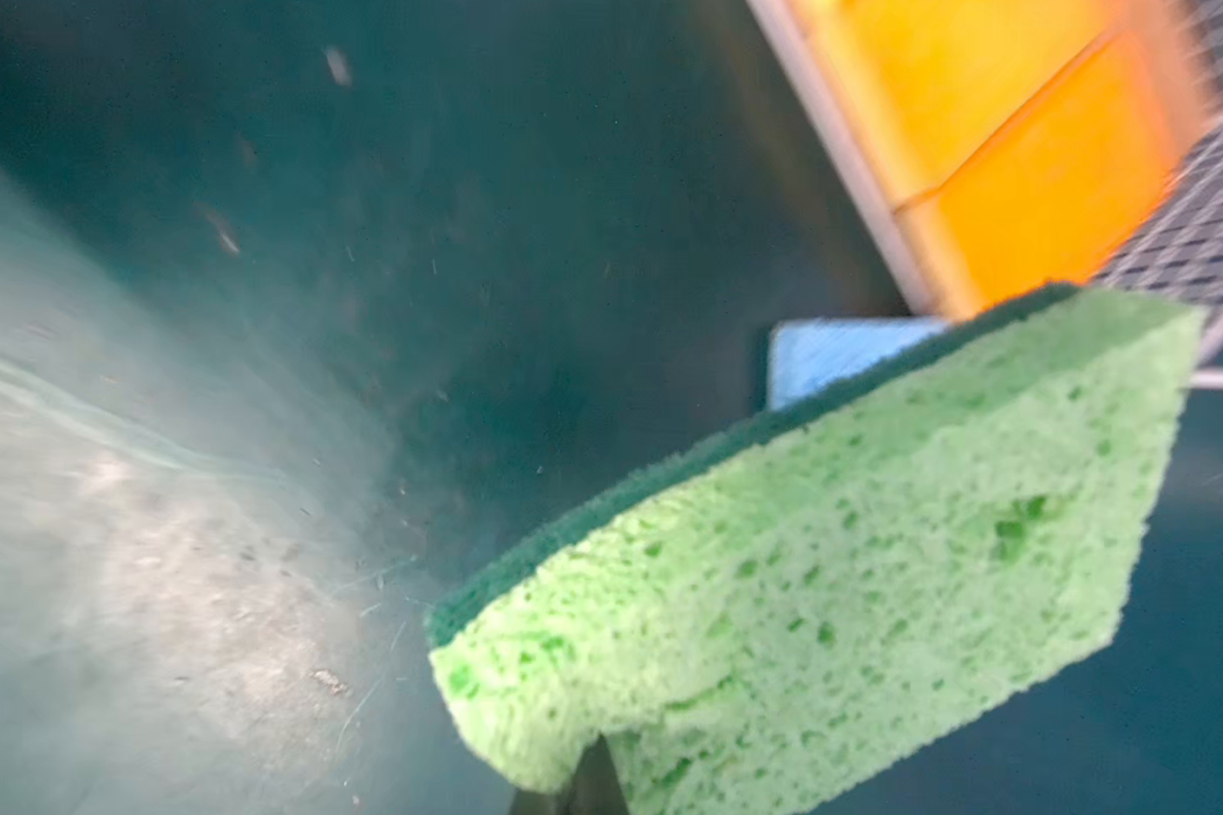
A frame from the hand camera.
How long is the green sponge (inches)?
about 4.4 inches

